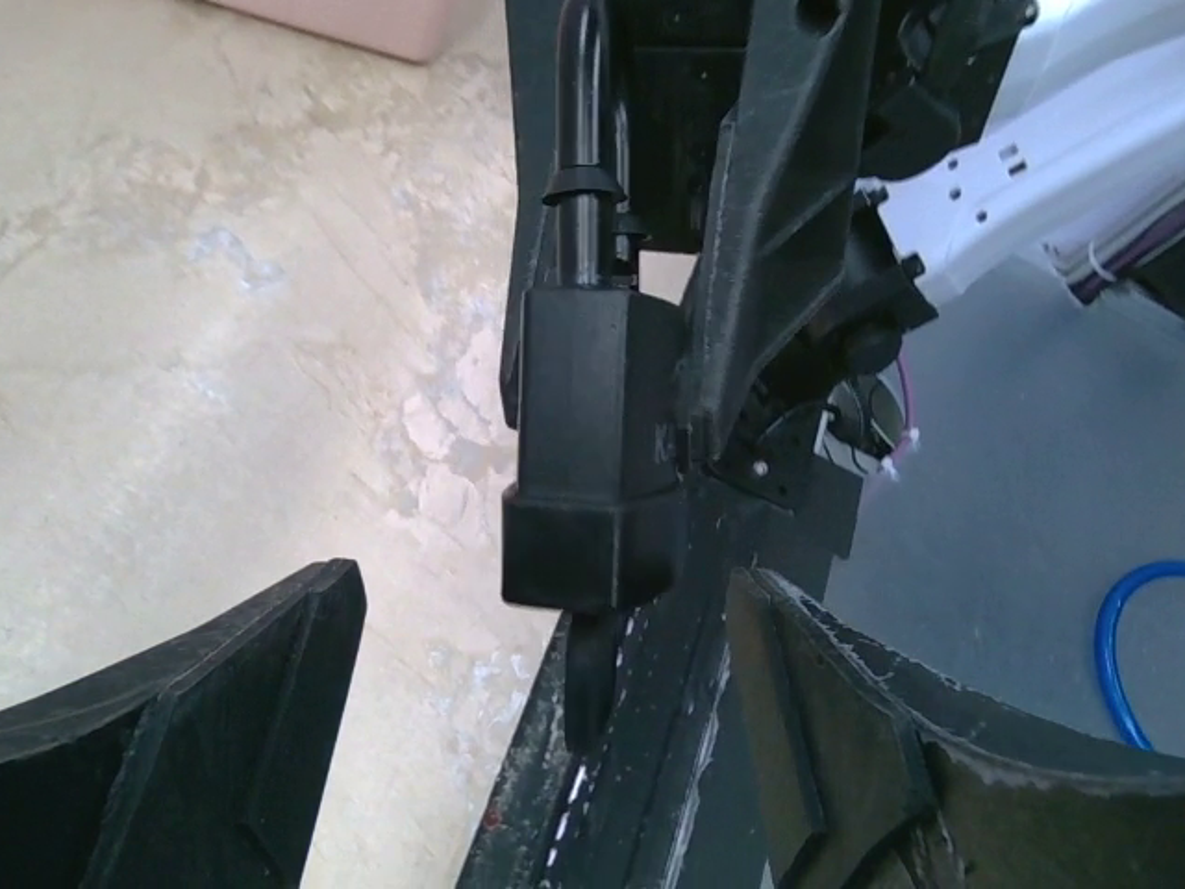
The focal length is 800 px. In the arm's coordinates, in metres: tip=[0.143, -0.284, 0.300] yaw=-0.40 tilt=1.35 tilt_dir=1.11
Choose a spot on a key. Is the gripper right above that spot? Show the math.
Key: pixel (584, 684)
Going straight down, the gripper lands at: (541, 581)
Gap right in the image: about 0.005 m
Gap up in the image: about -0.021 m
Image right, in the arm's axes = (cos(yaw), sin(yaw)) = (cos(-0.40), sin(-0.40)) = (0.921, -0.389)
Image up, in the arm's axes = (-sin(yaw), cos(yaw)) = (0.389, 0.921)
Move = gap right * image right + gap up * image up = 0.005 * (0.921, -0.389) + (-0.021) * (0.389, 0.921) = (-0.004, -0.021) m
Target = tip + move = (0.143, -0.284) + (-0.004, -0.021) = (0.139, -0.305) m
Length of the move = sqrt((-0.004)^2 + (-0.021)^2) = 0.021 m
Lined up (within 0.02 m)? 0.021 >= 0.02, so no
